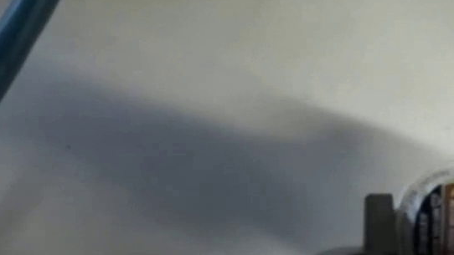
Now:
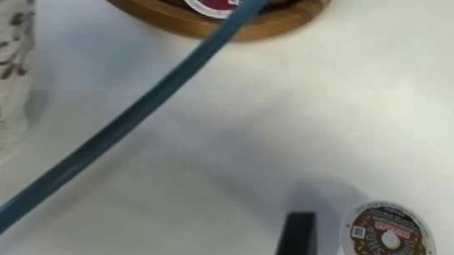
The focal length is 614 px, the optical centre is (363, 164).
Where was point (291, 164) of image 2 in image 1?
[238, 156]
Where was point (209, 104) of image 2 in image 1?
[84, 89]
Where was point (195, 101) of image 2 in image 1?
[59, 91]
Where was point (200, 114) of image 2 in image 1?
[73, 111]
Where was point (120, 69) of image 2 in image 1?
out of view
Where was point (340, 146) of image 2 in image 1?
[306, 105]
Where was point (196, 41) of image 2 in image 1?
out of view
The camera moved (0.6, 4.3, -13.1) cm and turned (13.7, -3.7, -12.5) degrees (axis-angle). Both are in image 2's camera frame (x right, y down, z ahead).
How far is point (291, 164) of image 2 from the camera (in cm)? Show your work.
Match in image 1: (238, 156)
Lens distortion: small
With the camera's turn undone = (238, 156) rotated by (-13.7, 3.7, 12.5) degrees = (265, 280)
Shift in y = 280 - 164 = 116 px
Pixels from centre = 280 - 164 = 116 px
Depth = (focal length · move down - pixels from centre · move ahead) / shift = (614 · 4.3 - 116 · (-13.1)) / 116 = (2640.2 - (-1519.6)) / 116 = 4159.8 / 116 = 35.9 cm
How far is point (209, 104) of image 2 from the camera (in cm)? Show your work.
Match in image 1: (84, 89)
Lens distortion: small
With the camera's turn undone = (84, 89) rotated by (-13.7, 3.7, 12.5) degrees = (139, 183)
Shift in y = 183 - 104 = 79 px
Pixels from centre = 183 - 164 = 19 px
Depth = (focal length · move down - pixels from centre · move ahead) / shift = (614 · 4.3 - 19 · (-13.1)) / 79 = (2640.2 - (-248.9)) / 79 = 2889.1 / 79 = 36.6 cm
